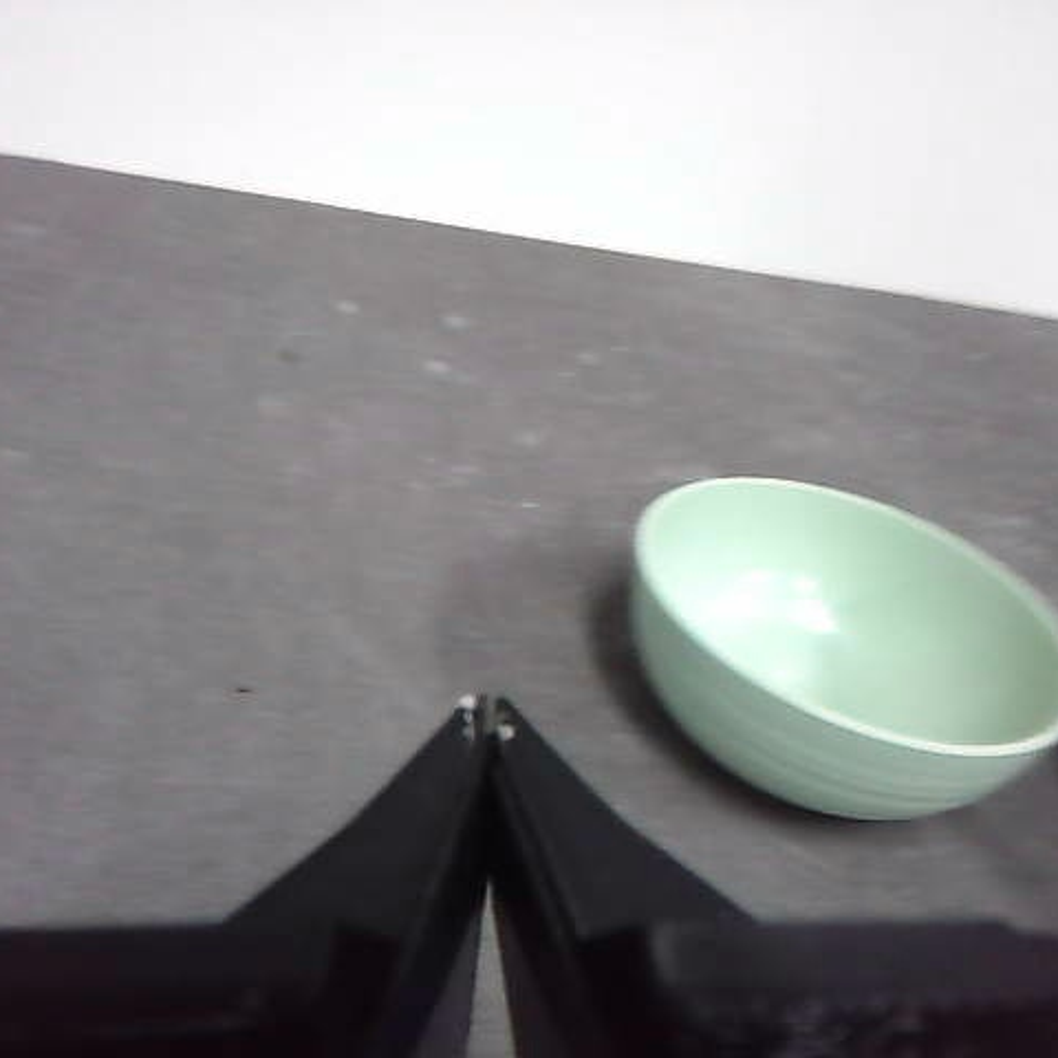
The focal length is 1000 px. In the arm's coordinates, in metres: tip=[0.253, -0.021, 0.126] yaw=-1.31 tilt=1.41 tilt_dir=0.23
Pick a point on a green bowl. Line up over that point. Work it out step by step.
Green bowl: pixel (856, 646)
Where the gripper would land: below the image
Offset right in the image ≈ 0.158 m
Offset up in the image ≈ 0.194 m
Image right, in the arm's axes = (cos(yaw), sin(yaw)) = (cos(-1.31), sin(-1.31)) = (0.258, -0.966)
Image up, in the arm's axes = (-sin(yaw), cos(yaw)) = (0.966, 0.258)
Move = offset right × image right + offset up × image up = 0.158 × (0.258, -0.966) + 0.194 × (0.966, 0.258) = (0.228, -0.103) m
Target = tip + move = (0.253, -0.021) + (0.228, -0.103) = (0.481, -0.124) m
Distance to move = √(0.228² + (-0.103)²) = 0.250 m
Lined up already (within 0.02 m)? 0.250 ≥ 0.02, so no
